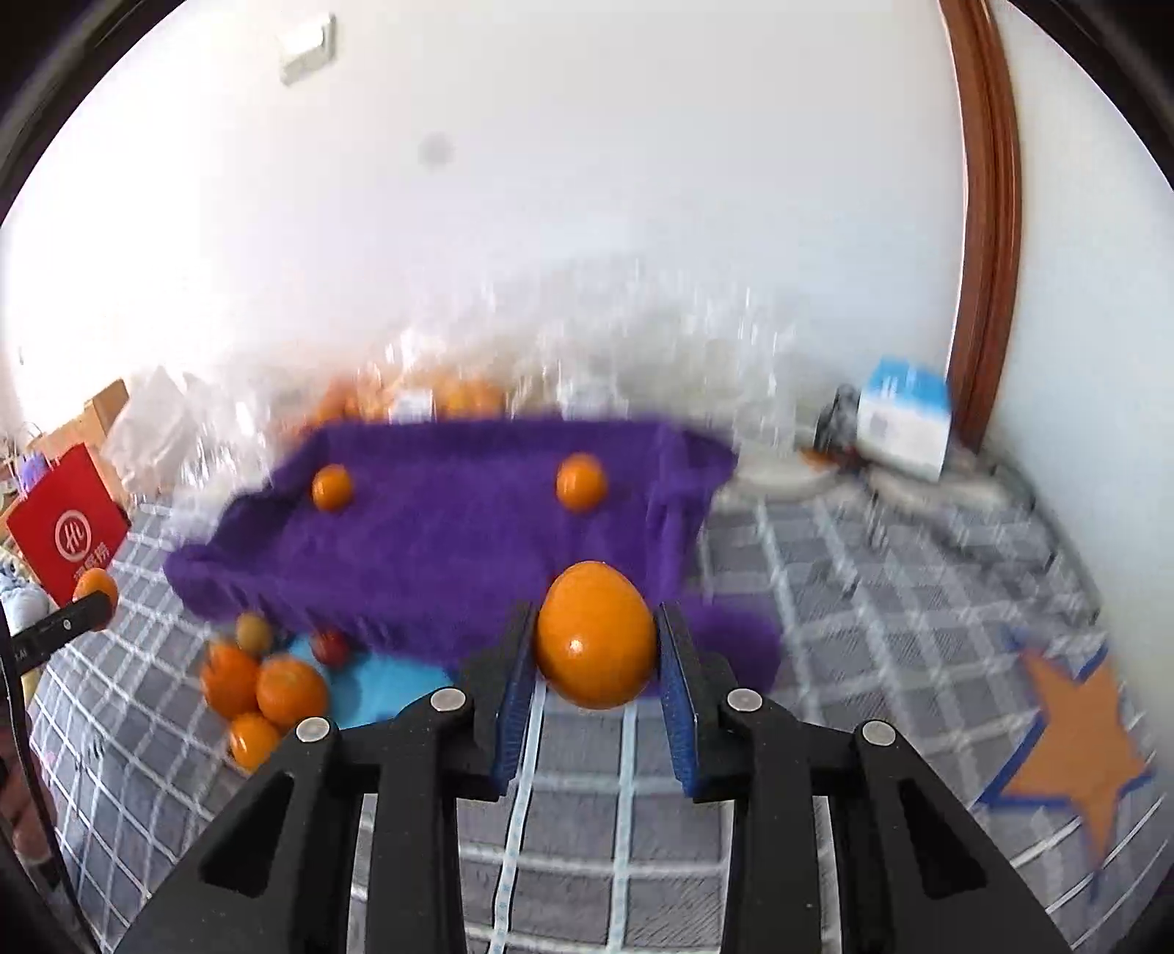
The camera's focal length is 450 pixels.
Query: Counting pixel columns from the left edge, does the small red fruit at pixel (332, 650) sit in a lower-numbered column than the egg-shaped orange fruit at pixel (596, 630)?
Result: Yes.
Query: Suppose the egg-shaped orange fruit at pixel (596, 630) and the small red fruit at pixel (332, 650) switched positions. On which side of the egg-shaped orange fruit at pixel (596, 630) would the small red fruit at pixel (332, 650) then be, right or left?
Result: Right.
